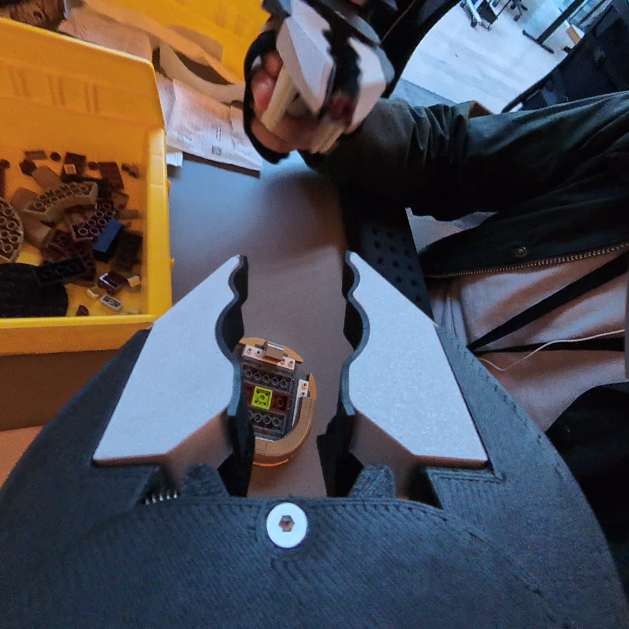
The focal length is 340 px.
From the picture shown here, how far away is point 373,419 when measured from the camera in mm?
72

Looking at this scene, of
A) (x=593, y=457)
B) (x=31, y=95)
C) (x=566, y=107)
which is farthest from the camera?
(x=566, y=107)

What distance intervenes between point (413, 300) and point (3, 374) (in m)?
0.375

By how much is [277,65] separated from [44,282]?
217 mm

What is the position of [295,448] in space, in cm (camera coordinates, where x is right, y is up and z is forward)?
(-1.6, -10.4, 28.0)

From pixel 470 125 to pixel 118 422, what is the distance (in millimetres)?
492

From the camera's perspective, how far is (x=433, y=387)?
0.079m

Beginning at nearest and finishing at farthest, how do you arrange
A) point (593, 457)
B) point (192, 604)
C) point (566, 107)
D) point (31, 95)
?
1. point (192, 604)
2. point (31, 95)
3. point (593, 457)
4. point (566, 107)

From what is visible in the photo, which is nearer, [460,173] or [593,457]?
[593,457]

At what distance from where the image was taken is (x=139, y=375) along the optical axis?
7.9 cm

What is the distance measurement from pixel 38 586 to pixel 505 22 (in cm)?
549.8

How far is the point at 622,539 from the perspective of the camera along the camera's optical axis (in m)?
0.286

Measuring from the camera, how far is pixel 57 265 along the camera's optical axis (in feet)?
0.787

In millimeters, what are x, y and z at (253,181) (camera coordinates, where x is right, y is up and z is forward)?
(-71, 156, 383)

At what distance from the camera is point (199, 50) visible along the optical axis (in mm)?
380

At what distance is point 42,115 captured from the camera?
253 mm

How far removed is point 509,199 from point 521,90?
3.682 m

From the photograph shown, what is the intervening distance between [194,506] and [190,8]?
50.3cm

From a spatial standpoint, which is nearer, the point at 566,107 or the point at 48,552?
the point at 48,552

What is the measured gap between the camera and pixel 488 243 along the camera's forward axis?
16.82 inches

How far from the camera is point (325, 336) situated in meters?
0.354

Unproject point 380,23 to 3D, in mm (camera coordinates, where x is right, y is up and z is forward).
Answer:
(198, 879, 966)

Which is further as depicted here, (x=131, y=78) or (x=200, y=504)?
(x=131, y=78)
